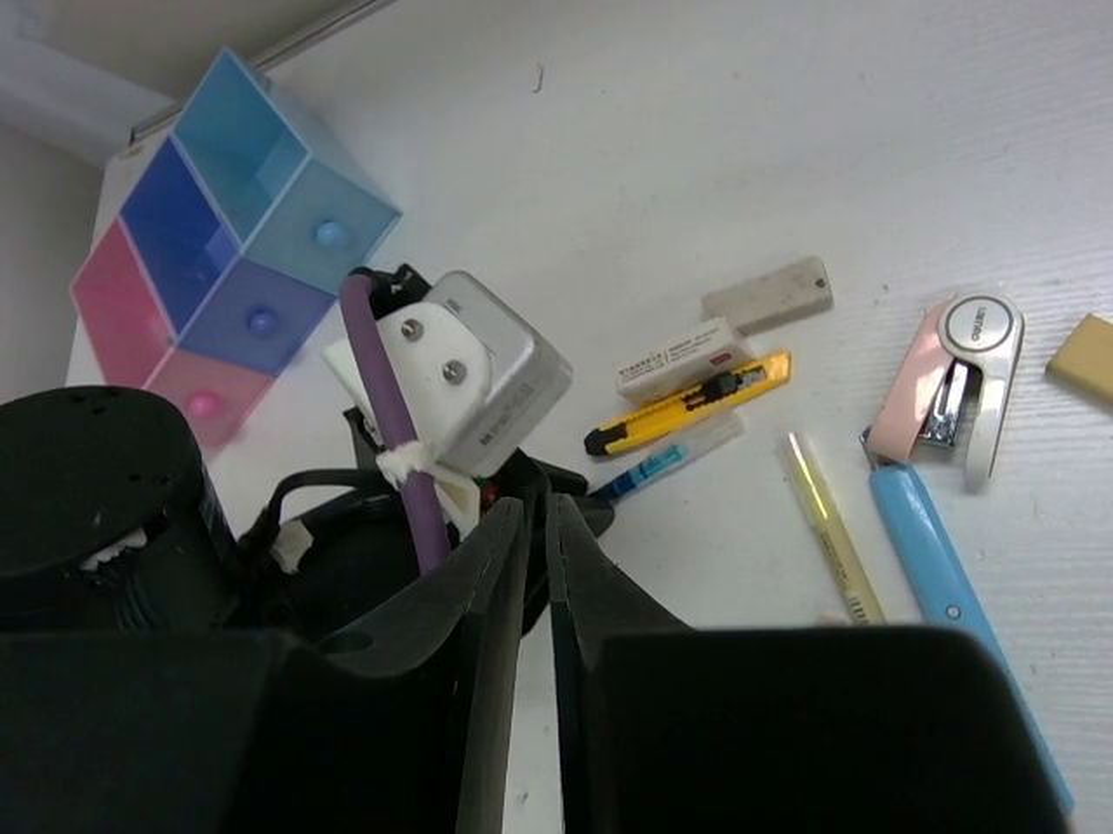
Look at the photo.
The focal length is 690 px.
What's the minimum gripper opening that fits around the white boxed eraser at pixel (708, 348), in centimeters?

I'd put it at 2.2 cm.

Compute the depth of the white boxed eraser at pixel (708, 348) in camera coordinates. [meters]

It's 0.289 m away.

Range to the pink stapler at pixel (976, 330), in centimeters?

It's roughly 24.0 cm from the lens.

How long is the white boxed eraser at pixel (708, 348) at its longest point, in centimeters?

It comes to about 5.7 cm.

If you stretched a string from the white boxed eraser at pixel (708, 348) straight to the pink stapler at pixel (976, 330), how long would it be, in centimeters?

That's roughly 9.7 cm.

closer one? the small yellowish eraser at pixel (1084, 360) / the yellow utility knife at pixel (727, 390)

The small yellowish eraser, I think.

